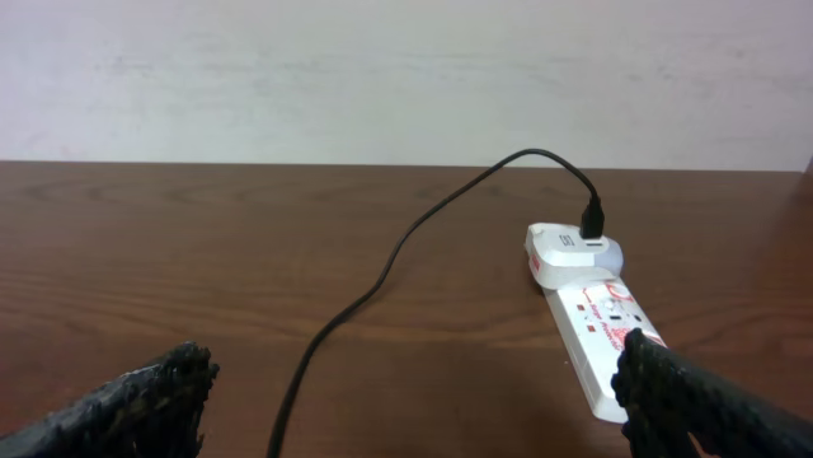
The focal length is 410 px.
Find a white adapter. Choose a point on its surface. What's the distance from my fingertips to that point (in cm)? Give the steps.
Where the fingertips would meet: at (401, 379), depth ≈ 9.5 cm
White adapter: at (577, 265), depth ≈ 32.8 cm
Forward = object depth − fingertip depth = 32.8 − 9.5 = 23.3 cm
Right of the fingertips ≈ 14.0 cm
Down from the fingertips ≈ -0.5 cm
Total distance = √(forward² + right² + down²) = √(23.3² + 14.0² + (-0.5)²) = 27.2 cm
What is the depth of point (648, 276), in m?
0.384
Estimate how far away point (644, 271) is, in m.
0.390
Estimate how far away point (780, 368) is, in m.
0.292
